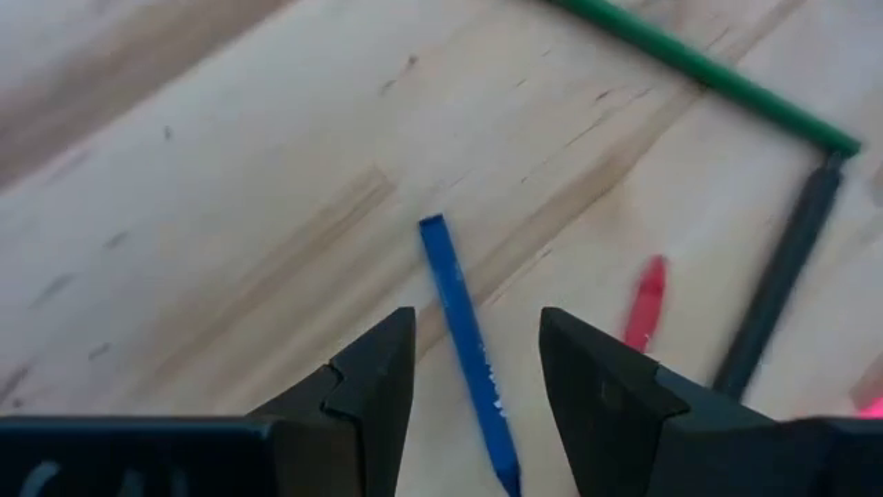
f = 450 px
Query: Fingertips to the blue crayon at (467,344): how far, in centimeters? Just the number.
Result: 2.4
